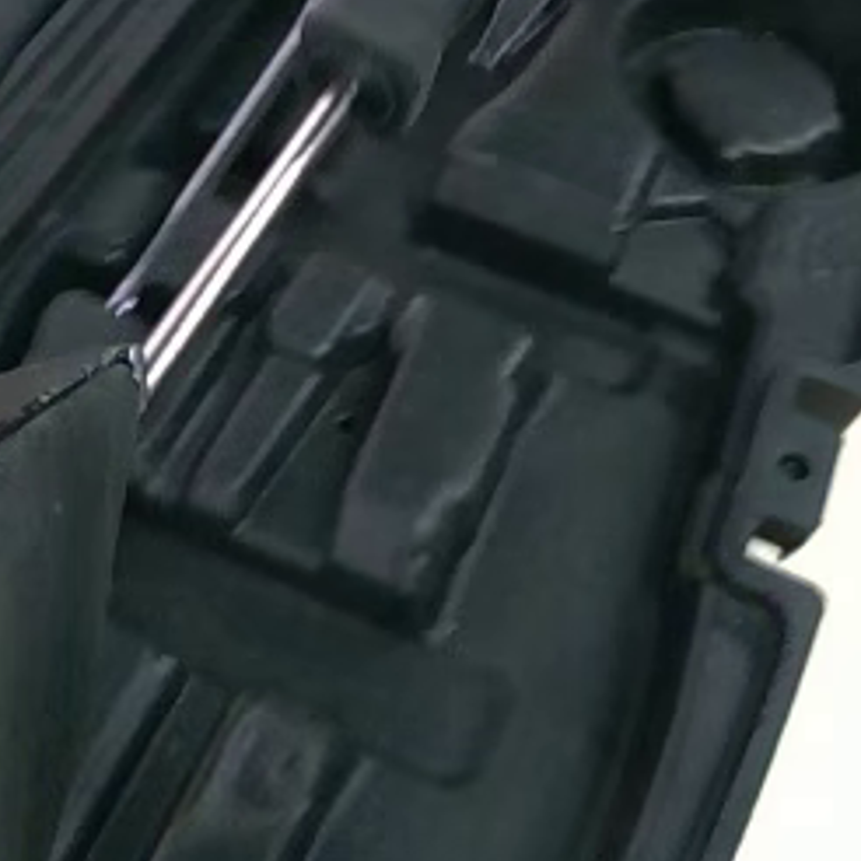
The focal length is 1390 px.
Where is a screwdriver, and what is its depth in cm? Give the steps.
Location: (376, 33)
Edges: (294, 26), (416, 114)
Size in pixels = sqrt((416 - 294)**2 + (114 - 26)**2) = 150 px
Physical size ~ 2.6 cm
Depth = focal length * physical size / size in pixels = 1390 * 2.6 / 150 = 24.1 cm
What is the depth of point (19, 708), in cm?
7.7
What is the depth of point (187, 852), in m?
0.18
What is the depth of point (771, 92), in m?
0.28
